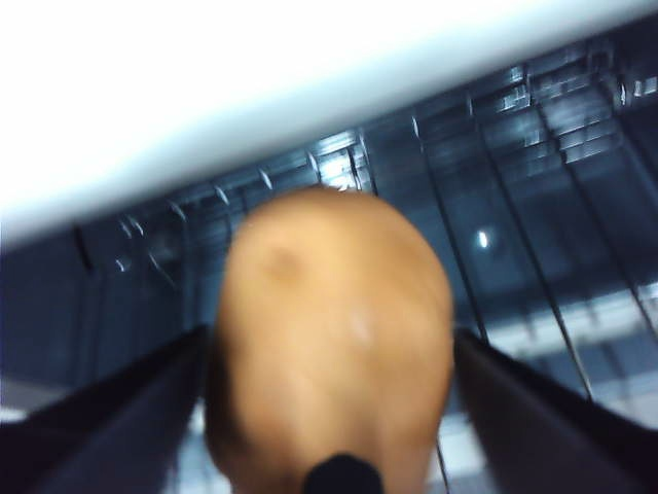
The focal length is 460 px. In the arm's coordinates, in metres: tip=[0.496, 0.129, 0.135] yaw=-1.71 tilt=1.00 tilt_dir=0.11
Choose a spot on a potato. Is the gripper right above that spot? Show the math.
Potato: pixel (334, 345)
Spot straight below the gripper: (336, 335)
Offset right in the image ≈ 0.013 m
Offset up in the image ≈ -0.017 m
Image right, in the arm's axes = (cos(yaw), sin(yaw)) = (cos(-1.71), sin(-1.71)) = (-0.139, -0.990)
Image up, in the arm's axes = (-sin(yaw), cos(yaw)) = (0.990, -0.139)
Move = offset right · image right + offset up · image up = 0.013 · (-0.139, -0.990) + (-0.017) · (0.990, -0.139) = (-0.019, -0.011) m
Goal = tip + move = (0.496, 0.129) + (-0.019, -0.011) = (0.477, 0.118) m
Distance to move = √((-0.019)² + (-0.011)²) = 0.022 m
Lined up (within 0.02 m)? 0.022 ≥ 0.02, so no
